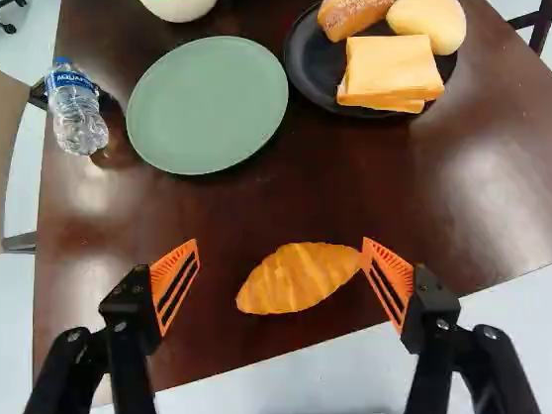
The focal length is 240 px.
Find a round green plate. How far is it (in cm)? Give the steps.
Position in the image: (207, 106)
Endpoints: (131, 139), (283, 71)
Span in the image = sqrt((283 - 131)^2 + (139 - 71)^2) = 167 px
Actual span ≈ 25.3 cm
Distance from the camera = focal length * actual span / span in the image = 240 * 25.3 / 167 = 36.4 cm
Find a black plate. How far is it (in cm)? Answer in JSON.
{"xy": [315, 61], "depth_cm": 38.2}
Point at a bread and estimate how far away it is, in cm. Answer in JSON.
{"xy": [359, 2], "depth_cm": 34.4}
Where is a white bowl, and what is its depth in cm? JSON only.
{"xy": [189, 5], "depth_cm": 40.7}
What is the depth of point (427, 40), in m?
0.32
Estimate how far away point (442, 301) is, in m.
0.11
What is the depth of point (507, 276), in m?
0.25
